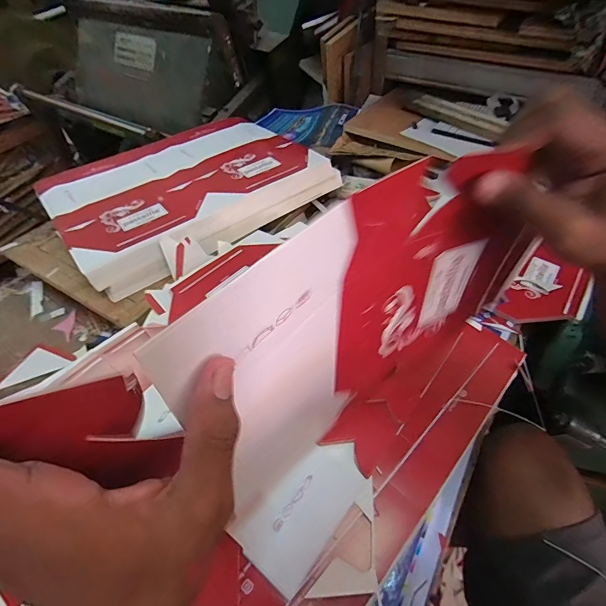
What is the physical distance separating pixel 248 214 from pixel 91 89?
1.224 metres

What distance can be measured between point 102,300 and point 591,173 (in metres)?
0.682

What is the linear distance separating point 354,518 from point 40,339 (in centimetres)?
64.2

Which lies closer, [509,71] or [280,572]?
[280,572]

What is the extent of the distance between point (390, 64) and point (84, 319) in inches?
41.65

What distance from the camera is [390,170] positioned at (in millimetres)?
846

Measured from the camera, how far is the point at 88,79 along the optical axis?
149.0 cm

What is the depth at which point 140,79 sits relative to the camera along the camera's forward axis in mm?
1325

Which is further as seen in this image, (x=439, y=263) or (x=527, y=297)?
(x=527, y=297)

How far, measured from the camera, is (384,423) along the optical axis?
484mm

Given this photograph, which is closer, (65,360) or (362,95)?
(65,360)

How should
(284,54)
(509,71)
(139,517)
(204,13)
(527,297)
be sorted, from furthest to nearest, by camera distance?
(284,54)
(204,13)
(509,71)
(527,297)
(139,517)

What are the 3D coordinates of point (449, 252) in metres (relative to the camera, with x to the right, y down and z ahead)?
(0.116, -0.040, 0.298)

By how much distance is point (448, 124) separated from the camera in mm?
926

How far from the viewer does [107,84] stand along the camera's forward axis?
142.9 centimetres

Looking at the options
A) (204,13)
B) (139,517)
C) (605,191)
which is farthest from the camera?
(204,13)

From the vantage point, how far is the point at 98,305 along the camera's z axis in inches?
25.69

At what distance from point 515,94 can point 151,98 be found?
45.15 inches

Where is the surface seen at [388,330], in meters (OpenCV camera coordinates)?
(0.075, 0.024, 0.330)

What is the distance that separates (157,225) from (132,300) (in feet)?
0.502

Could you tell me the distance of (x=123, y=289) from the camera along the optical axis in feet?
2.136

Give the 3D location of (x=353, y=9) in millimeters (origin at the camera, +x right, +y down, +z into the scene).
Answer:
(147, -853, 1091)

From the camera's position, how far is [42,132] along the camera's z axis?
5.724ft
